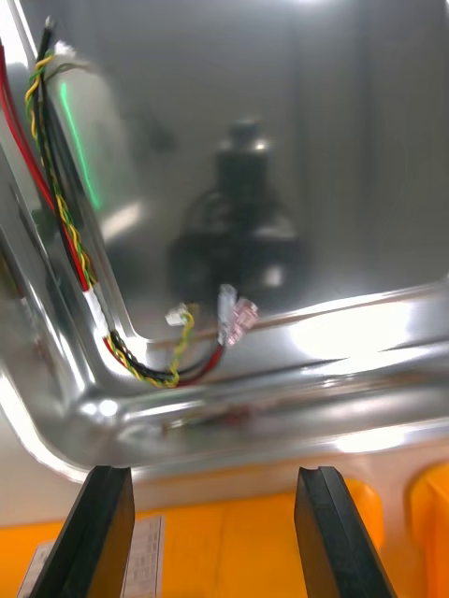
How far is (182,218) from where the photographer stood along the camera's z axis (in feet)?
0.498

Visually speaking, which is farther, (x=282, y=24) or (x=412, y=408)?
(x=412, y=408)

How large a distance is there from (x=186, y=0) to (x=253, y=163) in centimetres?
5.9

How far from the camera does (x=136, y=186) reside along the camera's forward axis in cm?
14.8

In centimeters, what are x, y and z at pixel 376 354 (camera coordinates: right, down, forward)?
(7.3, 2.6, 16.8)

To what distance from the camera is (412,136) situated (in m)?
0.137

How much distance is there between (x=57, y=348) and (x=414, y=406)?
160 mm

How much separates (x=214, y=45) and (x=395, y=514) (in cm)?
24.4

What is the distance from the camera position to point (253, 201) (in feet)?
0.486

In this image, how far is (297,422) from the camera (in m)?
0.163

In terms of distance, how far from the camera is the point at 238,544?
0.588 ft

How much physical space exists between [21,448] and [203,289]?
0.139 metres

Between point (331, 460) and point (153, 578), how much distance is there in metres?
0.104

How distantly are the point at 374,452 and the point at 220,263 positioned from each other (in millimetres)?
128

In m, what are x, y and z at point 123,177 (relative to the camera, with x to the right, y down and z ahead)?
(-0.037, -0.049, 0.147)

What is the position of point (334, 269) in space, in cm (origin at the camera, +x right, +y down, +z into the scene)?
(5.0, -1.2, 15.6)

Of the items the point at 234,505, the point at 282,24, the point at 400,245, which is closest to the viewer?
the point at 282,24

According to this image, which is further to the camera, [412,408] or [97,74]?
[412,408]

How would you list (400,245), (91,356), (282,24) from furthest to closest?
(91,356) → (400,245) → (282,24)

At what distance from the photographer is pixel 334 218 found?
0.149 meters

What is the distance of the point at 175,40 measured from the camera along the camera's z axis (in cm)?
13.0

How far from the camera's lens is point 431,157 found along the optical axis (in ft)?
0.455

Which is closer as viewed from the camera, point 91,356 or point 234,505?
point 91,356
